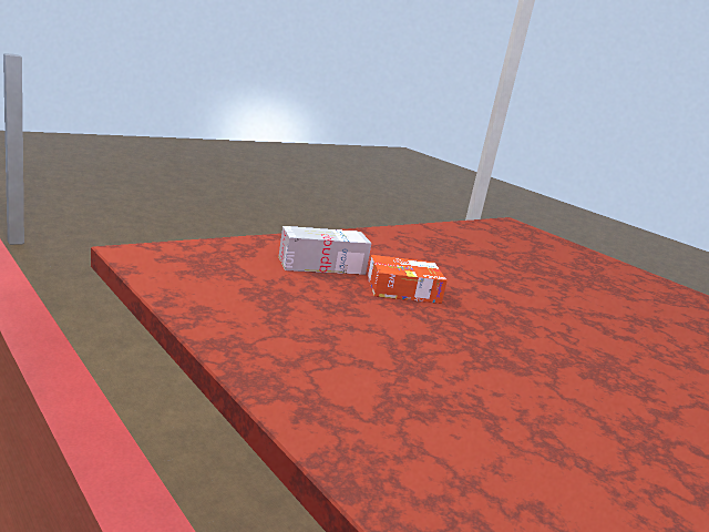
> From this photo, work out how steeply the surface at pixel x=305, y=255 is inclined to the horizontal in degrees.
90
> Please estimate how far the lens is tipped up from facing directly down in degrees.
70
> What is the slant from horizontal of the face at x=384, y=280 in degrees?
90
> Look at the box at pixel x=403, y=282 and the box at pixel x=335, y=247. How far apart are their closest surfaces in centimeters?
0.9
